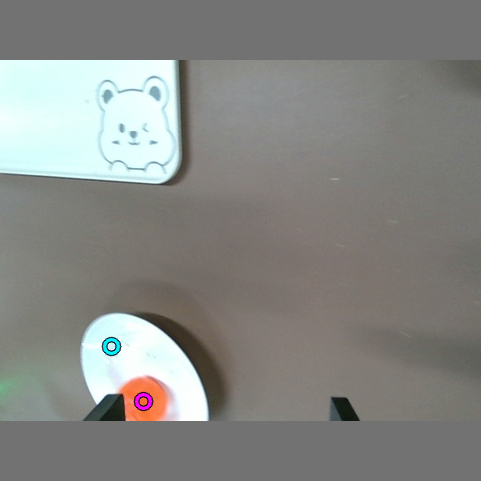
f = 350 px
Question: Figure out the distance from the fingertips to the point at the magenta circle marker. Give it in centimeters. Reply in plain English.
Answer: My estimate: 36.6 centimetres.

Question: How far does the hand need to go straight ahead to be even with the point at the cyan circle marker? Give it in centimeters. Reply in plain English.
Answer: About 35.5 centimetres.

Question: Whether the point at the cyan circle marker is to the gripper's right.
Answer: no

